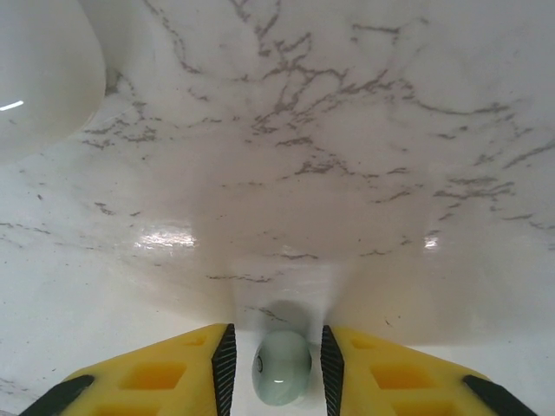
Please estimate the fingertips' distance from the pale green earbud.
0.008 meters
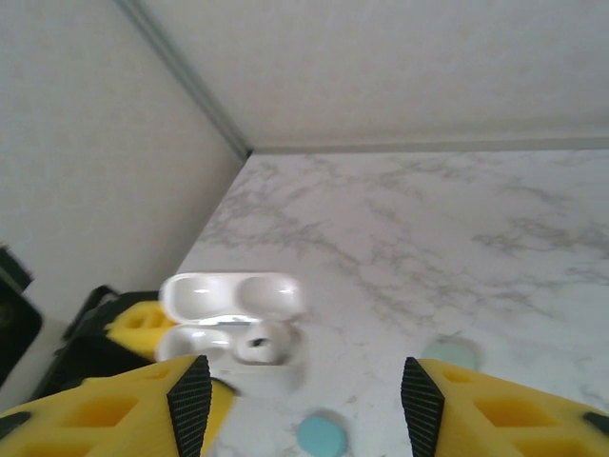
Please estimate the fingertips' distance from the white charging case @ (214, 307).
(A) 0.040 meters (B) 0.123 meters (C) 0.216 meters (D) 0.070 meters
(D) 0.070 meters
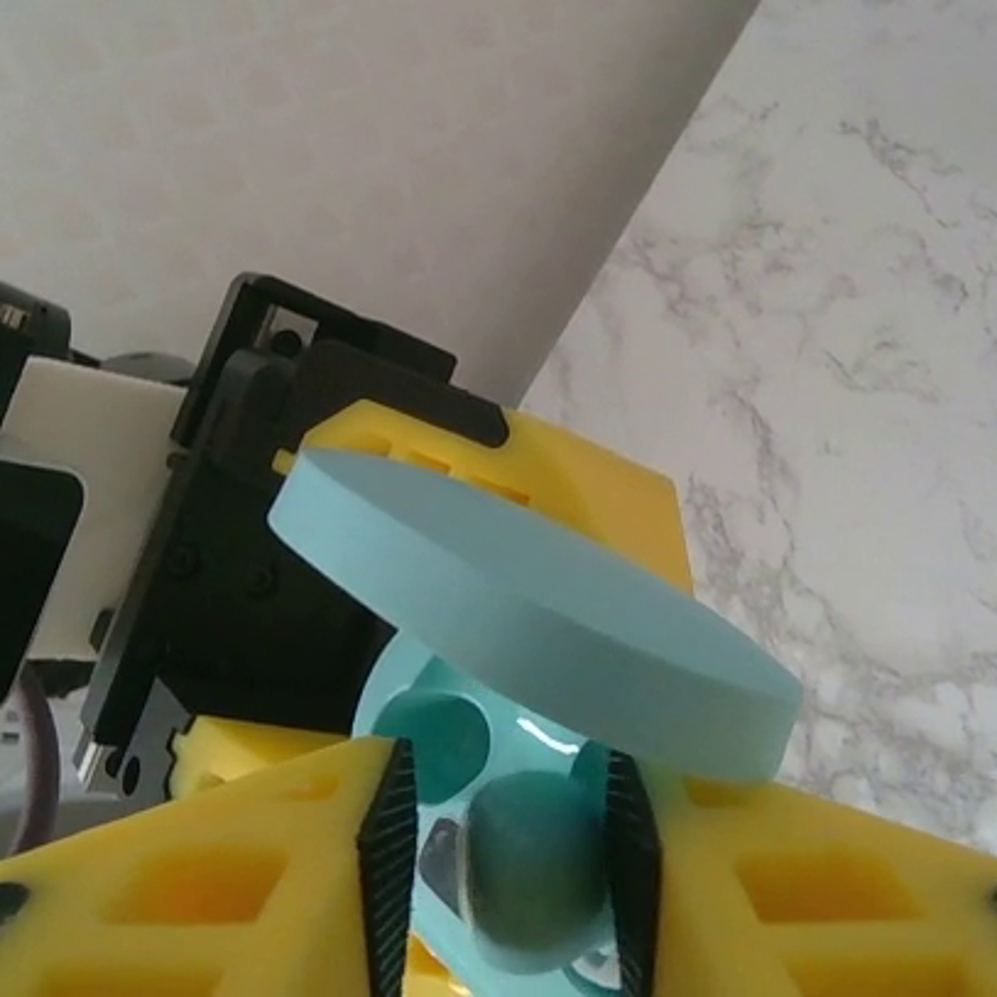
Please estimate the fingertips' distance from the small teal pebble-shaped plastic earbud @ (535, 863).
0.010 meters
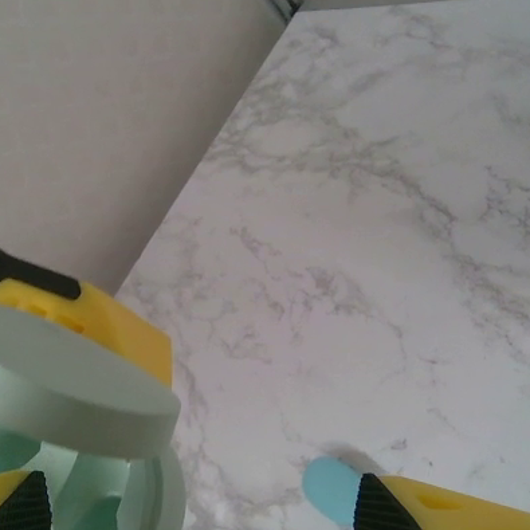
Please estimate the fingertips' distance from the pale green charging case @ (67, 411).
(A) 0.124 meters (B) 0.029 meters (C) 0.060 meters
(B) 0.029 meters
